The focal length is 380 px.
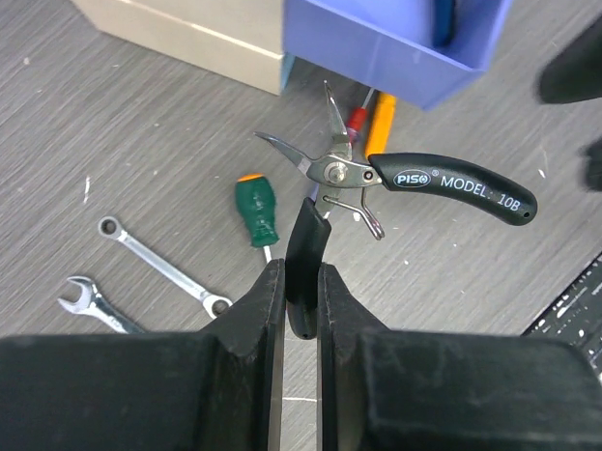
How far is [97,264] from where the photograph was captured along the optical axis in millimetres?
330

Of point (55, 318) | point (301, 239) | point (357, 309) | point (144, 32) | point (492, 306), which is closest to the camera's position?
point (357, 309)

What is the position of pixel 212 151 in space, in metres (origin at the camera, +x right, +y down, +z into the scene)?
(-0.079, -0.066, 0.338)

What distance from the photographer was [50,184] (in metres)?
0.33

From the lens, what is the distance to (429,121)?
1.155 ft

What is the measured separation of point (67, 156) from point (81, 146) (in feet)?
0.05

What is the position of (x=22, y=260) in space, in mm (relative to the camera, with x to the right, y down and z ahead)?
(-241, 30, 326)

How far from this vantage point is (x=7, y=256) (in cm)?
32.5

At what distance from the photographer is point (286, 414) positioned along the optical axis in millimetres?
340

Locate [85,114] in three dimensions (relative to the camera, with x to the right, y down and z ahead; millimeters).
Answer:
(-189, -98, 331)

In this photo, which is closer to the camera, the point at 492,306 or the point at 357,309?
the point at 357,309

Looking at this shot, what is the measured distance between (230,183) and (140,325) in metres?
0.15

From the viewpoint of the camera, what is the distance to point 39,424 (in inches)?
1.18

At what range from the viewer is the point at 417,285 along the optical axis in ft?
1.15

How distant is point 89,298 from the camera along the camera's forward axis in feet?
1.06

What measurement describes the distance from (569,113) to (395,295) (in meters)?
0.24

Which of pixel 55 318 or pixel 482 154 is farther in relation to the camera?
pixel 482 154

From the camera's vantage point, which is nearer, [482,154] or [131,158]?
[131,158]

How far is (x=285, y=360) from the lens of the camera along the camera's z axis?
13.41 inches

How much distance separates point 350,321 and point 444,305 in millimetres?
295

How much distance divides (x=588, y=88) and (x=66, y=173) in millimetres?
364

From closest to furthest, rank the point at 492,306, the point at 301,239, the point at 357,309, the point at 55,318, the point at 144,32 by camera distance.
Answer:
the point at 357,309
the point at 301,239
the point at 144,32
the point at 55,318
the point at 492,306

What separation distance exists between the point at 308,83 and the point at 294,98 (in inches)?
0.77
